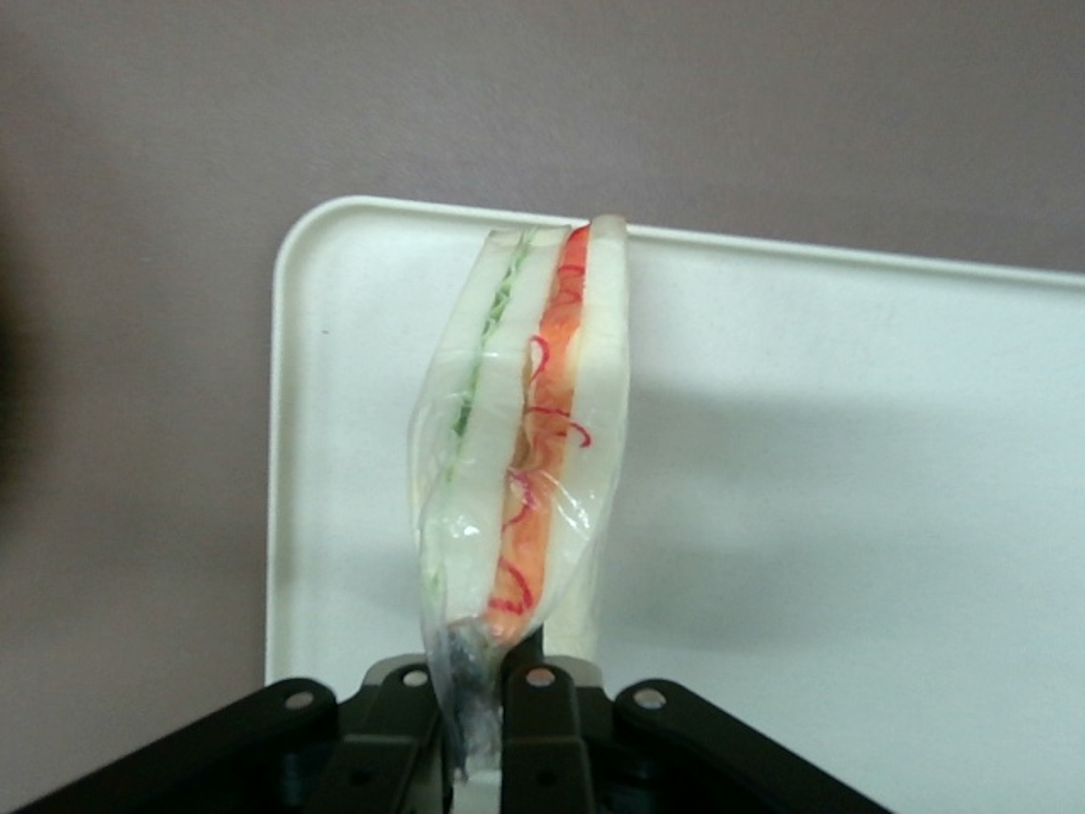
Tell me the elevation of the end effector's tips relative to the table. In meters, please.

I'd estimate 0.107 m.

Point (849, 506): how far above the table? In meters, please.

Its height is 0.000 m.

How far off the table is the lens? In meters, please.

The camera is at 0.257 m.

